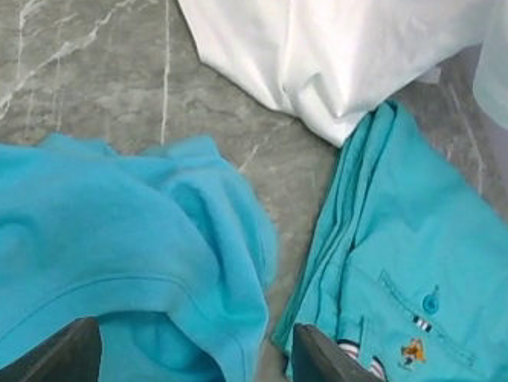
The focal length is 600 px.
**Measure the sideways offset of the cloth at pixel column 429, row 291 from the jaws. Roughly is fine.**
18cm to the right

